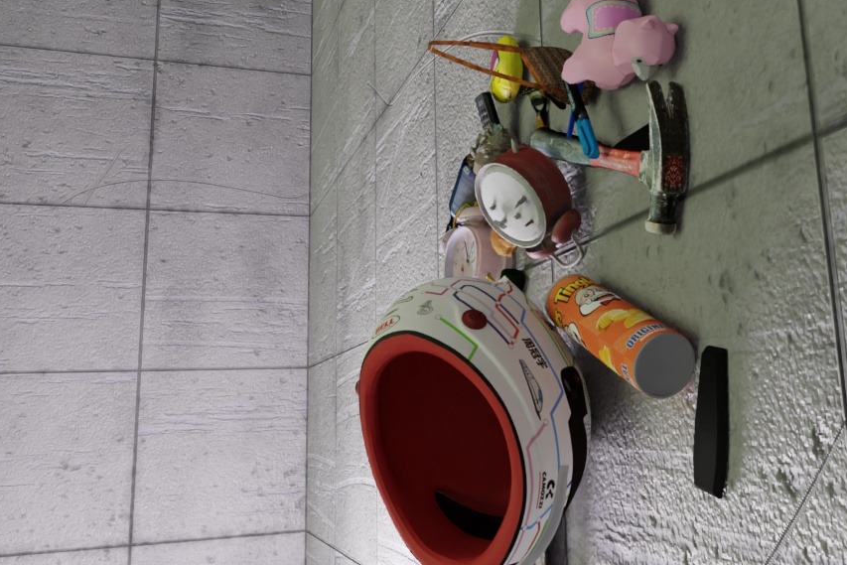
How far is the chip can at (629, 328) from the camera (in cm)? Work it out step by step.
Opposite edges: (555, 283), (688, 383)
Real span across the line of sight: about 16.4 cm
Span in pixels = sqrt((688 - 555)^2 + (383 - 283)^2) = 166 px
Focal length: about 910 px
Distance = focal length * real span / span in pixels = 910 * 16.4 / 166 = 89.9 cm
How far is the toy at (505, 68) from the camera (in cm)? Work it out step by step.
Opposite edges: (513, 36), (503, 103)
Real span across the line of sight: about 9.2 cm
Span in pixels = sqrt((513 - 503)^2 + (103 - 36)^2) = 68 px
Distance = focal length * real span / span in pixels = 910 * 9.2 / 68 = 123.1 cm
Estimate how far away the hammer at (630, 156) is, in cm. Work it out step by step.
Opposite edges: (529, 143), (689, 143)
Real span across the line of sight: about 17.3 cm
Span in pixels = 689 - 529 = 160 px
Distance = focal length * real span / span in pixels = 910 * 17.3 / 160 = 98.4 cm
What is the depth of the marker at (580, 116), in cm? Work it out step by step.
Opposite edges: (568, 83), (587, 158)
Real span across the line of sight: about 8.2 cm
Span in pixels = sqrt((587 - 568)^2 + (158 - 83)^2) = 77 px
Distance = focal length * real span / span in pixels = 910 * 8.2 / 77 = 96.9 cm
